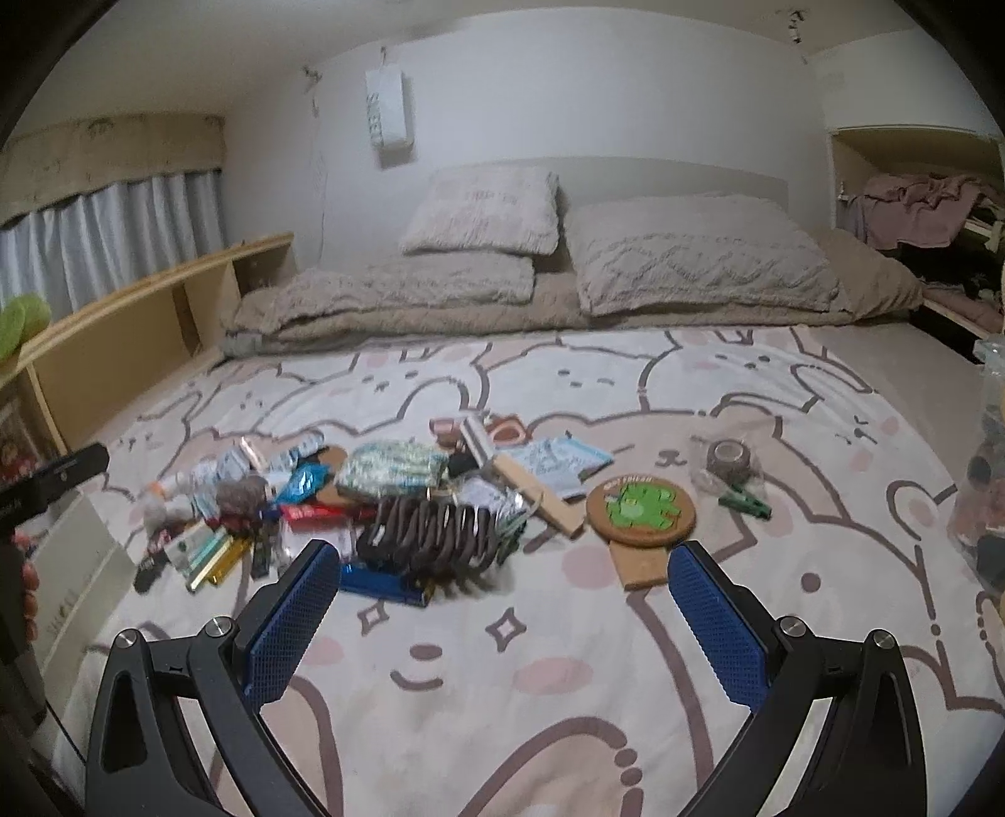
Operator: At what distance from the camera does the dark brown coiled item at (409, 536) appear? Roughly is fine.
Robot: Roughly 263 mm.
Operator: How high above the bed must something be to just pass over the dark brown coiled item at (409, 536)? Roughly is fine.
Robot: Roughly 48 mm.
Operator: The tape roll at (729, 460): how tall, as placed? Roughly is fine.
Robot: Roughly 20 mm.
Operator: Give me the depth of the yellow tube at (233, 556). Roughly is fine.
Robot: Roughly 310 mm.
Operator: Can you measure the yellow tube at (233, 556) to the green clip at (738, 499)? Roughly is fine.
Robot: Roughly 491 mm.
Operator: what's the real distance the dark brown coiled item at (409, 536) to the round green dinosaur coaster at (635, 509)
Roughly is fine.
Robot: Roughly 184 mm.
